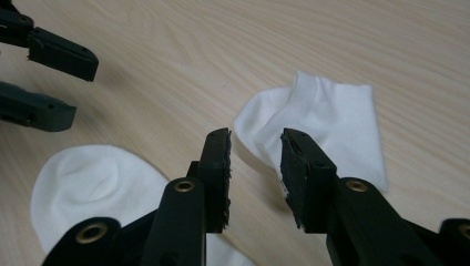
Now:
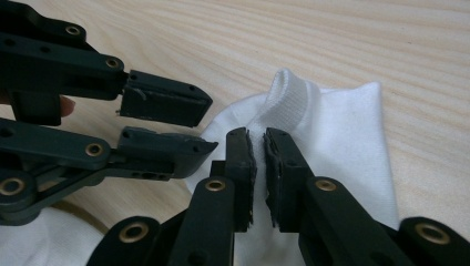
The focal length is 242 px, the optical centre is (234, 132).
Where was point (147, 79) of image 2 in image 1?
moved
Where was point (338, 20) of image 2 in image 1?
[353, 59]
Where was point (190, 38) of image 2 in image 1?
[239, 47]
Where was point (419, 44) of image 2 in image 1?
[405, 88]
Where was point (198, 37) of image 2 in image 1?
[247, 48]
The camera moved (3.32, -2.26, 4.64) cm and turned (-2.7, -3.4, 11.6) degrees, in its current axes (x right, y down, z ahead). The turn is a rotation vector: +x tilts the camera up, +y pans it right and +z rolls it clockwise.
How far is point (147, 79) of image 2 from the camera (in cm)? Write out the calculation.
Same point in image 1: it moved, so can't triangulate
Estimated depth ≈ 10.9 cm
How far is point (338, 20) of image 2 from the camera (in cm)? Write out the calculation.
Same point in image 1: (353, 59)
Lens distortion: small
Without the rotation = (353, 59) rotated by (2.7, 3.4, -11.6) degrees = (354, 19)
Parallax in x = 354 − 338 = 16 px
Pixels from centre = 354 − 234 = 120 px
Depth = (focal length × move right − pixels from centre × move ahead) ÷ parallax = (242 × 3.32 − 120 × 4.64) ÷ 16 = (803.44 − 556.8) ÷ 16 = 246.64 ÷ 16 = 15.4 cm
